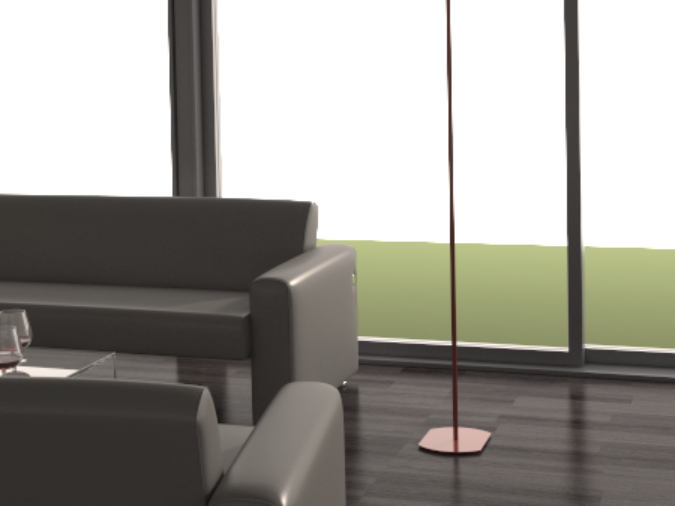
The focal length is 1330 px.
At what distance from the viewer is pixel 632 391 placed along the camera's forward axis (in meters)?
5.11

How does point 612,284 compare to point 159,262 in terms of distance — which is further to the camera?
point 612,284

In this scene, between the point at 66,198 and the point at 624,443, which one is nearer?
the point at 624,443

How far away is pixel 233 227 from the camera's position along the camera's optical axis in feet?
17.0

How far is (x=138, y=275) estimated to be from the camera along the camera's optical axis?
5.27 m

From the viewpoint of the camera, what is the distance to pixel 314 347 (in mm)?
4715

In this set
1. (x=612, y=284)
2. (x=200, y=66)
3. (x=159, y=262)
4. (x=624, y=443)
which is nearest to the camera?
(x=624, y=443)

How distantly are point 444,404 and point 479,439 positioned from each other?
0.47m

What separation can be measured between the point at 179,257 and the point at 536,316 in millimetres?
2035

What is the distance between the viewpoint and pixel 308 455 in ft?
8.58

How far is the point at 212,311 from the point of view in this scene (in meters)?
4.56

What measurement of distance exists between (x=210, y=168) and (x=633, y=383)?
76.7 inches

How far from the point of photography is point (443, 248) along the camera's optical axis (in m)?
8.65

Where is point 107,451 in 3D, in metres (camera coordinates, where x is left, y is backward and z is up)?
(0.41, -2.37, -0.35)

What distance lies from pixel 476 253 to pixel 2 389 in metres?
6.23

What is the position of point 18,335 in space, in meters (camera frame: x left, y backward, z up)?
(0.94, -3.91, -0.24)

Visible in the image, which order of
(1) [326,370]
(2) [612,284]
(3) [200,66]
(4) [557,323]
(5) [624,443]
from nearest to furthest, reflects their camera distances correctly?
(5) [624,443] < (1) [326,370] < (3) [200,66] < (4) [557,323] < (2) [612,284]

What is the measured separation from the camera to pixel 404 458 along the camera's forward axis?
432 centimetres

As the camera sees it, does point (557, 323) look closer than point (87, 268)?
No

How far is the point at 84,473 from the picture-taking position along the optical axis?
2.40 m

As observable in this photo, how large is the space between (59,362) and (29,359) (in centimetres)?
11

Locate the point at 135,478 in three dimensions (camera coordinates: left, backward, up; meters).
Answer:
(0.36, -2.39, -0.39)

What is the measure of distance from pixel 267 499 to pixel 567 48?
10.8 ft
